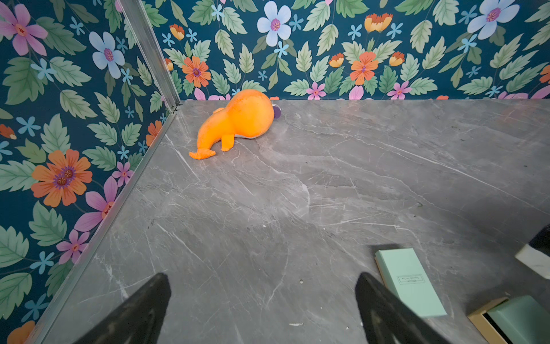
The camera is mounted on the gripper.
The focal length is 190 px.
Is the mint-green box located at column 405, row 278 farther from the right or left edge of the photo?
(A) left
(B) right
A
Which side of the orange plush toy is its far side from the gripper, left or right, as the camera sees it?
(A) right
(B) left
B
